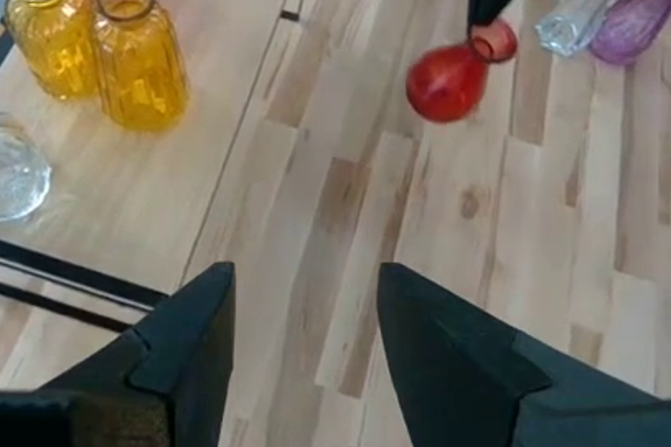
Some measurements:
**Question:** If the image is turned a quarter turn clockwise, does the red vase at pixel (450,68) end up lower or higher than the yellow vase at pixel (142,93)?
**Answer:** Lower

**Question:** An arrow in the image starts at the red vase at pixel (450,68) and ends at the yellow vase at pixel (142,93). Ignoring vertical movement, which way does it point, right or left?
**Answer:** Left

